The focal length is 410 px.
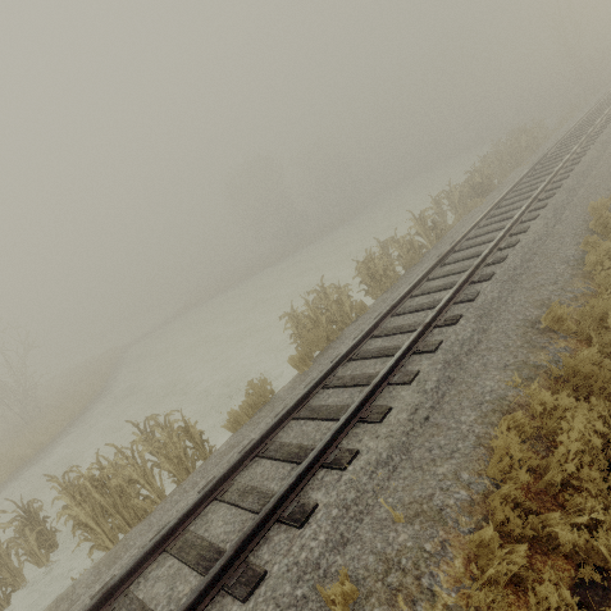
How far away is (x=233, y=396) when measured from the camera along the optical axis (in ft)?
42.6

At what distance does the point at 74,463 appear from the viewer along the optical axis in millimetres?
14045

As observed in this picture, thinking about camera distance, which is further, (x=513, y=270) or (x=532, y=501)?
(x=513, y=270)

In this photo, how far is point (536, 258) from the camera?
9726mm

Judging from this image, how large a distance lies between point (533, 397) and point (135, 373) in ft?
80.0

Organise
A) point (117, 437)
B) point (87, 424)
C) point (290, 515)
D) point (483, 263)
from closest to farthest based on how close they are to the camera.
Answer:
point (290, 515), point (483, 263), point (117, 437), point (87, 424)

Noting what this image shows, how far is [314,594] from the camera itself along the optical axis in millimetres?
3884

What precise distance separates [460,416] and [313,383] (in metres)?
3.04

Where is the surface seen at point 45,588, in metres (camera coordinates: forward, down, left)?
(7.50, 5.78, 5.31)

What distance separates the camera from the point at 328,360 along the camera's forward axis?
9.39m

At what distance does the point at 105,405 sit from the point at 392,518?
65.2 feet

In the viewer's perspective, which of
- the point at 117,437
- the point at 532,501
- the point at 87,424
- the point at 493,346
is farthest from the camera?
the point at 87,424

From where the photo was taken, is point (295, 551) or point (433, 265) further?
point (433, 265)

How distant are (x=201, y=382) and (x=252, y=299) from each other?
15.9 m

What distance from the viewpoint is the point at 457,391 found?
6158 mm

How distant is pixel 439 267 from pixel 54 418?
859 inches

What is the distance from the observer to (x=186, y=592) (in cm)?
446

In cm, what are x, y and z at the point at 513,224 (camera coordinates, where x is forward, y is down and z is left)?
(1205, -215, -571)

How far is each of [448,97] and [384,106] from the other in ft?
35.5

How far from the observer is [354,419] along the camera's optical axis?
625cm

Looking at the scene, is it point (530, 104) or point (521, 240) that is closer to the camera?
point (521, 240)

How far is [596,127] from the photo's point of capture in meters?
21.0
